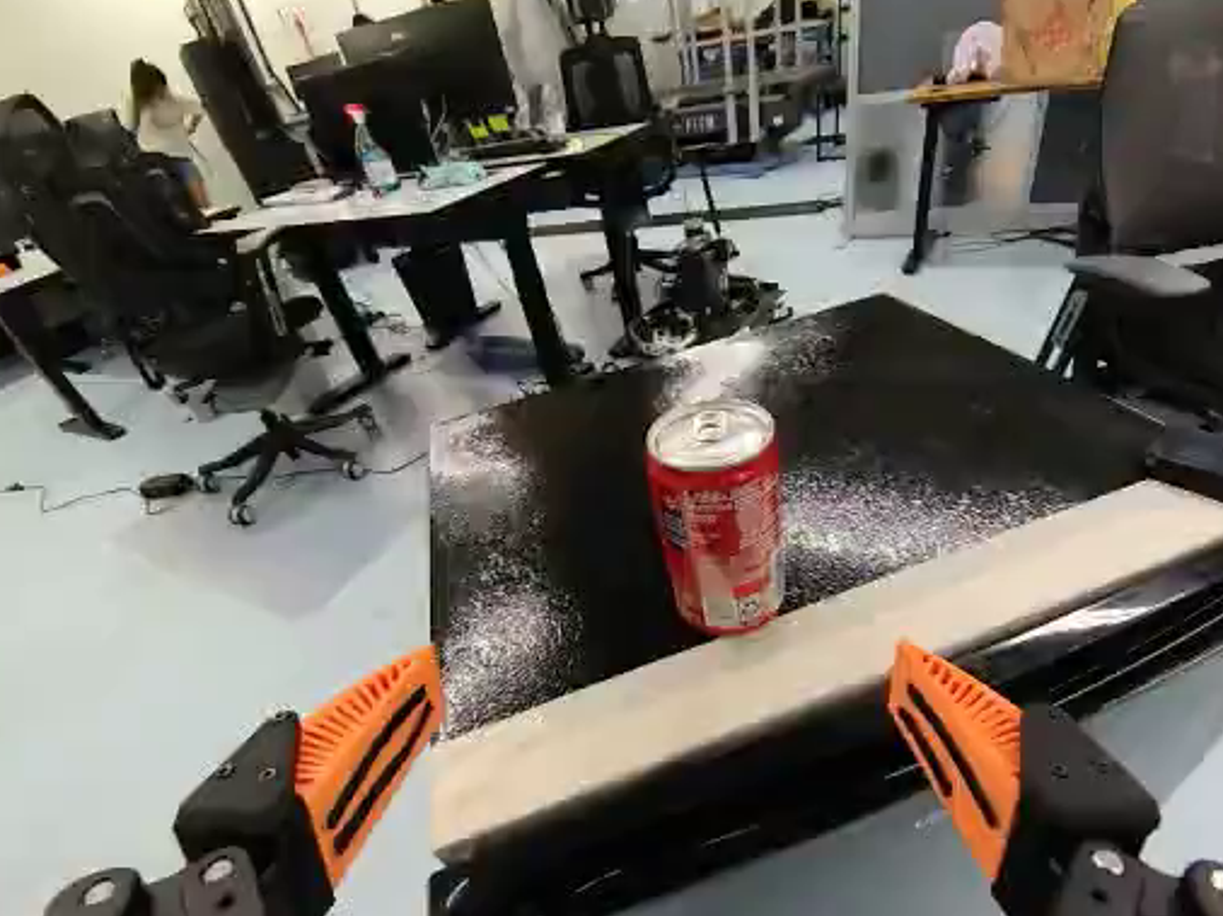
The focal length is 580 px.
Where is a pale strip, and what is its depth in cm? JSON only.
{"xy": [607, 733], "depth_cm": 25.3}
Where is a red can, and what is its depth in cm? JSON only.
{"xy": [716, 474], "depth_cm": 22.5}
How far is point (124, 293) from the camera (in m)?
1.487
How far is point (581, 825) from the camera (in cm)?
23.0
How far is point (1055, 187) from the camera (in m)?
2.801
